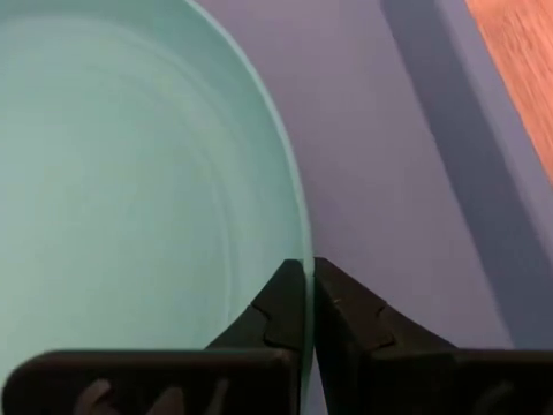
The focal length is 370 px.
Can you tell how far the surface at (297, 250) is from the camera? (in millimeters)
106
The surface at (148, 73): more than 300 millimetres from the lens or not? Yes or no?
No
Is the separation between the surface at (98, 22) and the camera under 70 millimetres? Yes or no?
No
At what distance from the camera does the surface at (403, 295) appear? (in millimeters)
134
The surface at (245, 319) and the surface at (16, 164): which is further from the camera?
surface at (16, 164)
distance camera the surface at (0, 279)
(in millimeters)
135
